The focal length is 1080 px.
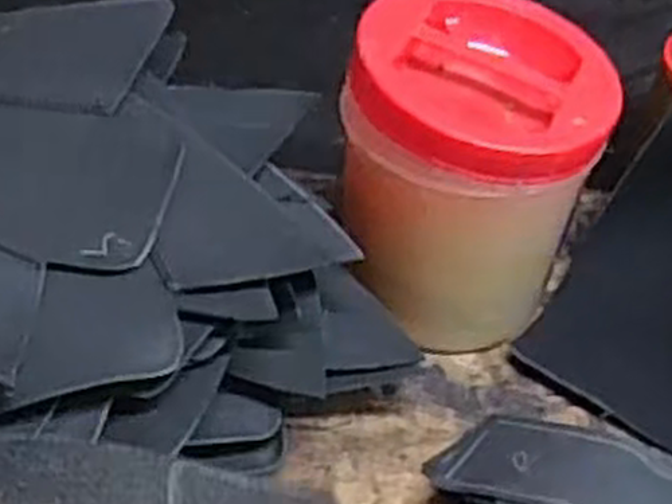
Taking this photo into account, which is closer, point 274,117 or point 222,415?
point 222,415

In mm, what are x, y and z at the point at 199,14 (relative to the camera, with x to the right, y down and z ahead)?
(-80, -139, 646)

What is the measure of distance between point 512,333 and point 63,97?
0.814 feet

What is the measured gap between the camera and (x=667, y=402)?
0.57 m

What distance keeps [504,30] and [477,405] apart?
0.593 feet

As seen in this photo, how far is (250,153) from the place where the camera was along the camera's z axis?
19.57 inches

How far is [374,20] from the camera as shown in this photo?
491mm

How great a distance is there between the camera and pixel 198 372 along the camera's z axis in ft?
1.46

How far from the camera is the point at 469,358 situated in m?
0.55

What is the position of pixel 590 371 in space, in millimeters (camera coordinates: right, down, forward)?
(142, 67, 600)

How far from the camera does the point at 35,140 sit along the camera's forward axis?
0.49 metres

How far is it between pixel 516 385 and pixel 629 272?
0.339ft

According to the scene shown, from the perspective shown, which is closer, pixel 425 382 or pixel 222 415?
pixel 222 415

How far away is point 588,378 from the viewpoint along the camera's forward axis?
60.1cm

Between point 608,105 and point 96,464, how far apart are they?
0.901 ft

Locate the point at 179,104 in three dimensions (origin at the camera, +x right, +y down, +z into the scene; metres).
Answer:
(-0.074, -0.069, 0.512)

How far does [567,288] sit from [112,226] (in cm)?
27.3

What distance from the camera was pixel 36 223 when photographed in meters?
0.46

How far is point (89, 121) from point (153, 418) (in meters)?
0.15

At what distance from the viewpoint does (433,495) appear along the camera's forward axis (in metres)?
0.49
